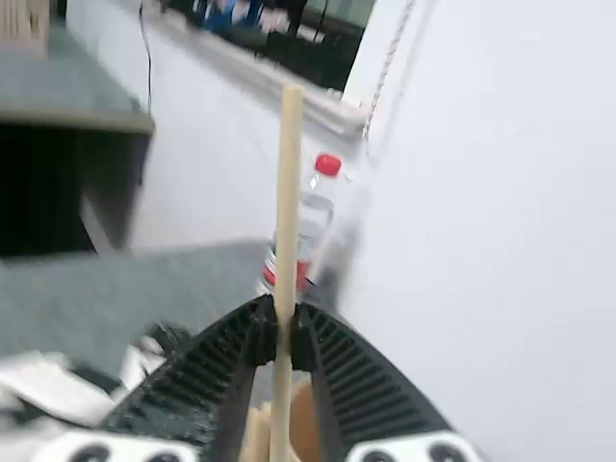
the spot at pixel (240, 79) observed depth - 742 mm
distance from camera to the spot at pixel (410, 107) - 513 mm
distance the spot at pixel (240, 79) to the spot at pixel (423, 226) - 420 mm
